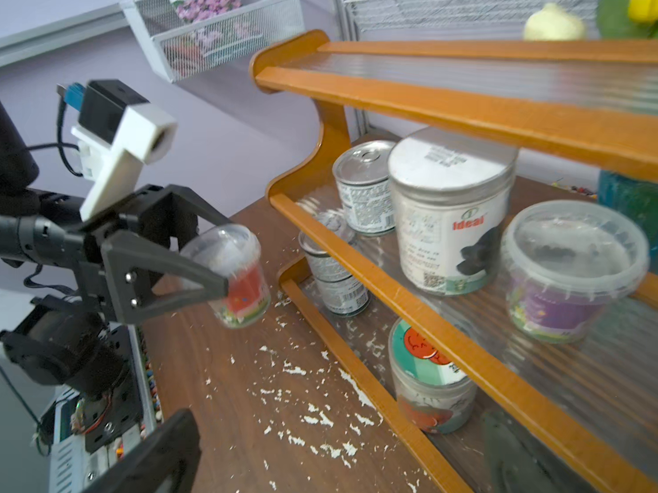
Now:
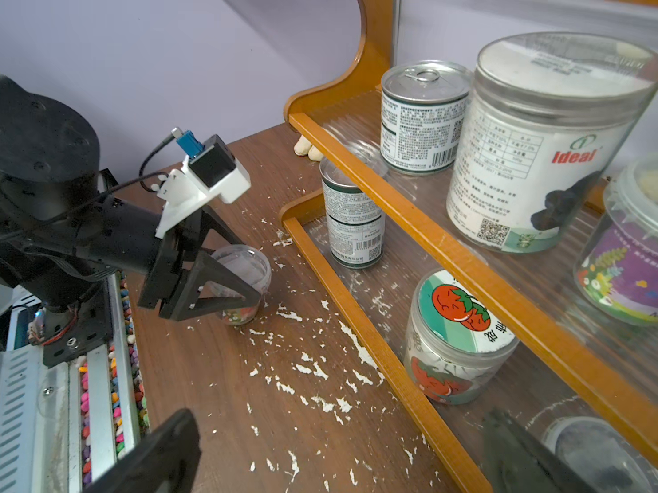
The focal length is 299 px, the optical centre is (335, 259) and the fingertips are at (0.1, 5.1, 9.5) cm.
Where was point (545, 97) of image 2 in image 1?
[431, 189]
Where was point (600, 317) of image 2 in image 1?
[530, 339]
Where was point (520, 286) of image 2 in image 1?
[463, 323]
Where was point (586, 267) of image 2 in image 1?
[508, 300]
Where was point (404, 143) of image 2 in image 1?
[359, 214]
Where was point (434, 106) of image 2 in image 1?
[374, 184]
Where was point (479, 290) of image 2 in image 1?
[426, 333]
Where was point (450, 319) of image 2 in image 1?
[420, 358]
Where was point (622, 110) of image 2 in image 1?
[491, 187]
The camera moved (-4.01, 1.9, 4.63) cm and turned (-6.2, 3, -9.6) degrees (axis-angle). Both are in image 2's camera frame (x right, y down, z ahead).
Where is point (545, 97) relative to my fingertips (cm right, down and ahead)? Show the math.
In image 1: (431, 189)
Lens distortion: small
Without the rotation = (431, 189) rotated by (6.2, -3, 9.6) degrees = (430, 172)
Parallax in x = 430 - 545 = -115 px
Pixels from centre = 430 - 335 = 95 px
Depth = (focal length * move right - pixels from centre * move ahead) / parallax = (299 * (-4.01) - 95 * 4.63) / (-115) = (-1198.99 - 439.85) / (-115) = -1638.84 / (-115) = 14.3 cm
Right of the camera ~ 10.1 cm
Down from the camera ~ -7.3 cm
Offset = (right, down, depth) - fingertips = (10.1, -7.3, 14.3) - (0.1, 5.1, 9.5) = (10.0, -12.4, 4.8) cm
Is that point where the fingertips would close? no
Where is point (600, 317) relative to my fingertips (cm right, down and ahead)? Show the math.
In image 1: (530, 339)
Lens distortion: small
Without the rotation = (530, 339) rotated by (6.2, -3, 9.6) degrees = (491, 332)
Parallax in x = 491 - 600 = -109 px
Pixels from centre = 491 - 335 = 156 px
Depth = (focal length * move right - pixels from centre * move ahead) / parallax = (299 * (-4.01) - 156 * 4.63) / (-109) = (-1198.99 - 722.28) / (-109) = -1921.27 / (-109) = 17.6 cm
Right of the camera ~ 15.6 cm
Down from the camera ~ 3.2 cm
Offset = (right, down, depth) - fingertips = (15.6, 3.2, 17.6) - (0.1, 5.1, 9.5) = (15.5, -1.9, 8.1) cm
Is that point where the fingertips would close? no
